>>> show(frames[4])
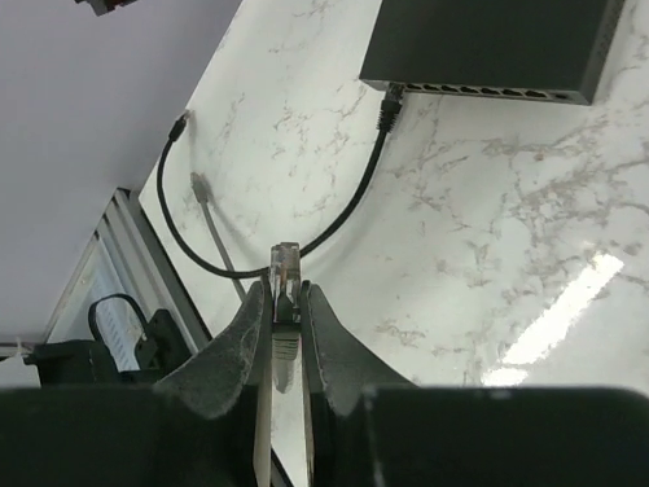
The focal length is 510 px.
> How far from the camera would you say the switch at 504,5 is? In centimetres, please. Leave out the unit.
30.9
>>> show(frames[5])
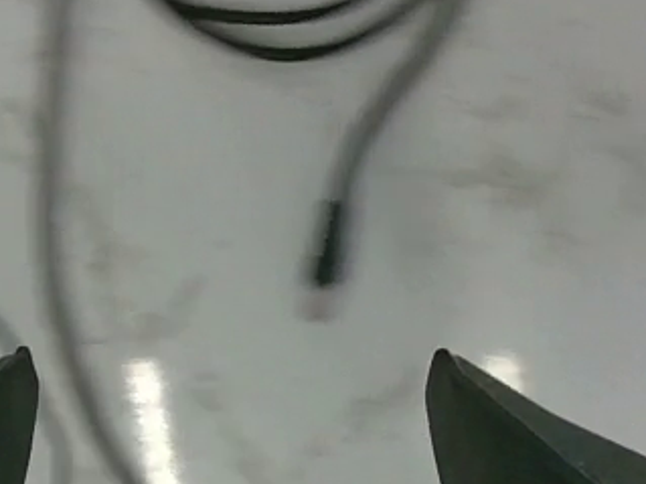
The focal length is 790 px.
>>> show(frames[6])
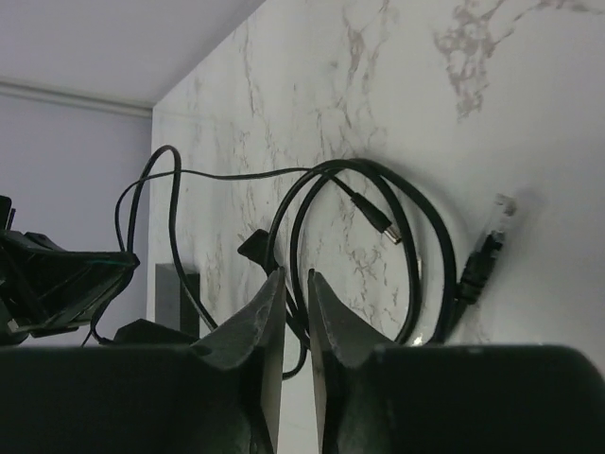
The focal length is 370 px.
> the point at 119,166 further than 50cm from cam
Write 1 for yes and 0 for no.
1
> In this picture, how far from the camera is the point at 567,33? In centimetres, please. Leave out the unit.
13.0
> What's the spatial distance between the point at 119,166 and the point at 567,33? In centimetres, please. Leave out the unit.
81.9
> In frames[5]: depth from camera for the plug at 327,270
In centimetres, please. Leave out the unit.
30.4
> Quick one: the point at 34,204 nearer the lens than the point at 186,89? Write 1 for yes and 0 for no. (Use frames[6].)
0
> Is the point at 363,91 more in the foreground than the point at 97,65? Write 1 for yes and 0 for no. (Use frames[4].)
1
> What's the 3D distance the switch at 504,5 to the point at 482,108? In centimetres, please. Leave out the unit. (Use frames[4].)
6.3
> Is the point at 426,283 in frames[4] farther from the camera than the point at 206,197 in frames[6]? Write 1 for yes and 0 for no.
0
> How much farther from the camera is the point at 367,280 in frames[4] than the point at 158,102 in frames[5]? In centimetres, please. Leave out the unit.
5.9
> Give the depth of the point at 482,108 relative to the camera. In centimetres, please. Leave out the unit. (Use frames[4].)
33.8
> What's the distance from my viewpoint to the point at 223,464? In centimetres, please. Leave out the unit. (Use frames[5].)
31.3
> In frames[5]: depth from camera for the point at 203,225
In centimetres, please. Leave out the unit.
31.6
